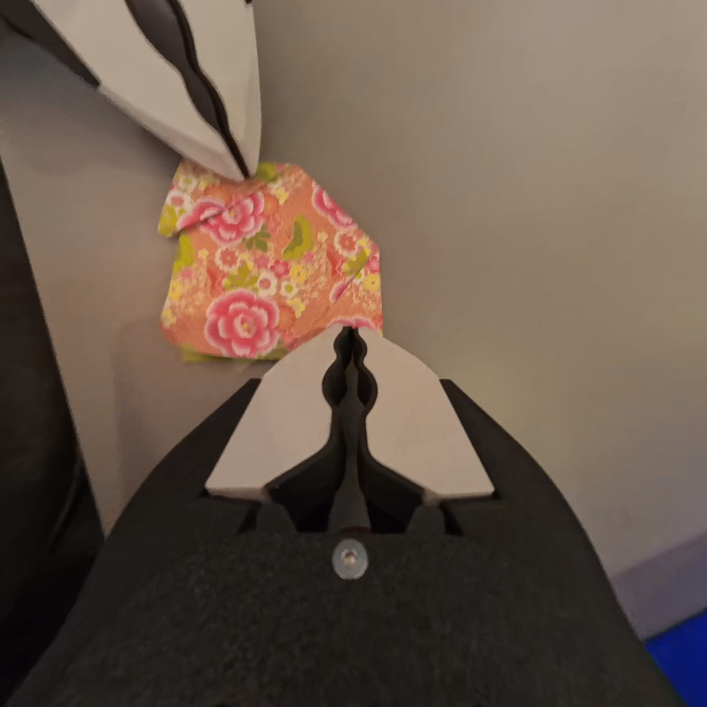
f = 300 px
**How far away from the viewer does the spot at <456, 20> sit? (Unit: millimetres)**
166 millimetres

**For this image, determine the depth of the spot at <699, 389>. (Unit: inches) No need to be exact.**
6 inches

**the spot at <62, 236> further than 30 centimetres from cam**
no

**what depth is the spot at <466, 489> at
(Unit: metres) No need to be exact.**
0.06 metres

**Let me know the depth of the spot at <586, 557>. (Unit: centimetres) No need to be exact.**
5 centimetres

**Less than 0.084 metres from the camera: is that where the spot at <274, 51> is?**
no

